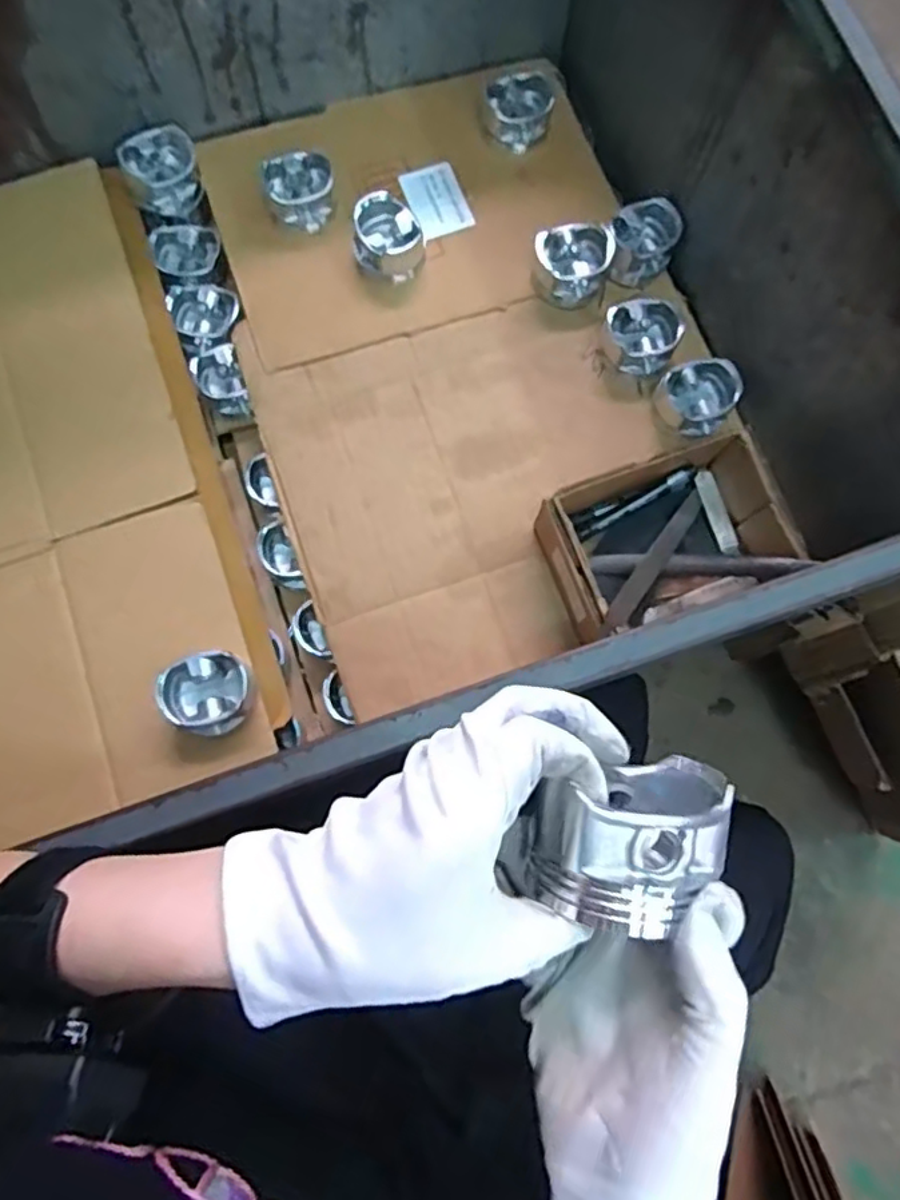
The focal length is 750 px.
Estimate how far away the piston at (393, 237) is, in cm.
78.5
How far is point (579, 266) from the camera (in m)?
0.763
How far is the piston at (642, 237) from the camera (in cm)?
79.9
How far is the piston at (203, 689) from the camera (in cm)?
66.0
